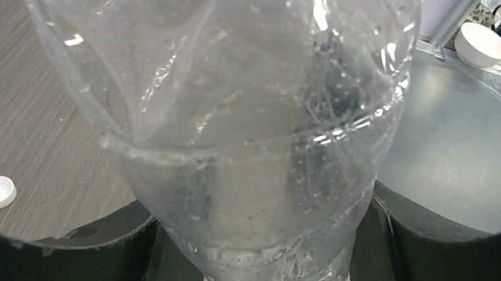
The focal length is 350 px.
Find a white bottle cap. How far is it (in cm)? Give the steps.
Pixel: (5, 186)
Opposite edges: (6, 177), (6, 206)
Size in pixels = 206 − 177 = 29 px
Physical size ≈ 2.9 cm
Distance from the camera = focal length × physical size ÷ size in pixels = 350 × 2.9 ÷ 29 = 35.0 cm
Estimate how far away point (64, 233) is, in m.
0.35
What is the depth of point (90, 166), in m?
0.40
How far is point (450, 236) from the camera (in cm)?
6.9
